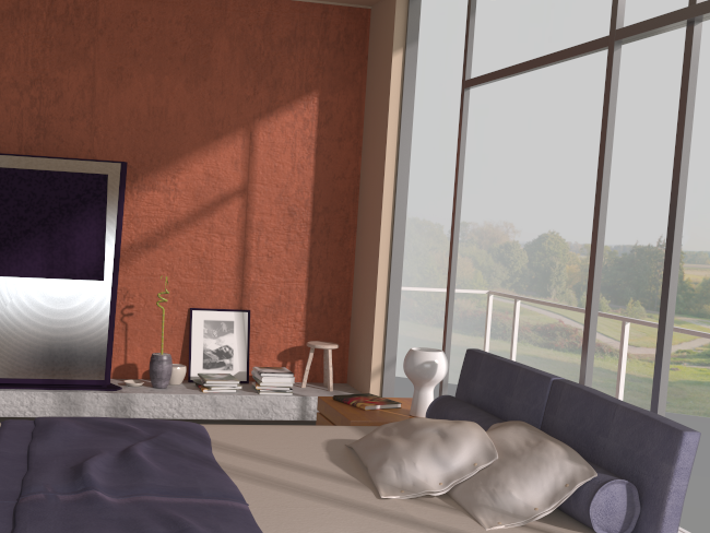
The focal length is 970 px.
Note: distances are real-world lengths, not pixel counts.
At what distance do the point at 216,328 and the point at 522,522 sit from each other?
4.36 m

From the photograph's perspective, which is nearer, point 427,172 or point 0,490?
point 0,490

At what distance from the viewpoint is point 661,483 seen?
3.12 m

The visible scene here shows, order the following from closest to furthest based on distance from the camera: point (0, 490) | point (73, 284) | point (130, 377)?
point (0, 490)
point (73, 284)
point (130, 377)

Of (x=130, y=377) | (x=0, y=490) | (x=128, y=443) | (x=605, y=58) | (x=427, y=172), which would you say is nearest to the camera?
(x=0, y=490)

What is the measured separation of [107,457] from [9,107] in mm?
4035

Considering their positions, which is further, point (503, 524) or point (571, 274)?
point (571, 274)

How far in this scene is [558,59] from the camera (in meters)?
4.92

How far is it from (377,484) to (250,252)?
4.01 meters

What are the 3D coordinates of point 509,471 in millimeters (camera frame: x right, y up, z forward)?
(528, -703, 3350)

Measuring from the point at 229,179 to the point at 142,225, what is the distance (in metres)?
0.74

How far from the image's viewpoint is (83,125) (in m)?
6.88

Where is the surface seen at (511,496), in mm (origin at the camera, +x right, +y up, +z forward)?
(520, -766, 3248)

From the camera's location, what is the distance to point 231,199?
23.7 feet

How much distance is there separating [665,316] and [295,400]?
3.42m

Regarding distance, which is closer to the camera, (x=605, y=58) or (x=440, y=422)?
(x=440, y=422)

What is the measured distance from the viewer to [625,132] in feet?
74.8

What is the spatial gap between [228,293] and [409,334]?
17814mm

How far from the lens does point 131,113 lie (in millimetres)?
6974

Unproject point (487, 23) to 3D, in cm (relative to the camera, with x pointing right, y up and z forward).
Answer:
(317, 584, 2397)

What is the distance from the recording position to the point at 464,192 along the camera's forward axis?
24239 mm

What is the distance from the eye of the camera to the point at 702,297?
72.9 ft

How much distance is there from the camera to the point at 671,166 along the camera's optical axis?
22429mm
